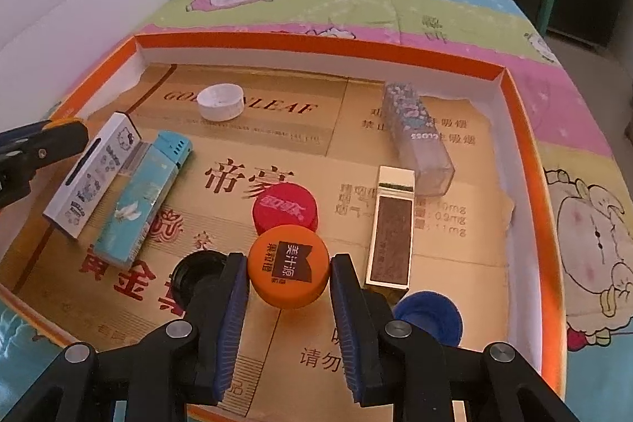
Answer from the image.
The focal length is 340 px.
Q1. A curtain drawn across the picture starting from the right side would cover which first, the white cap at (219, 103) or the blue cap at (432, 312)?
A1. the blue cap

Q2. With the gripper at the image centre, which of its sides is more likely to bump the white cap at (219, 103), right or left?
A2. left

Q3. With zero at the image's left edge, would a horizontal ruler reading at the blue cap at (432, 312) exceed one at the red cap at (284, 204)?
A3. yes

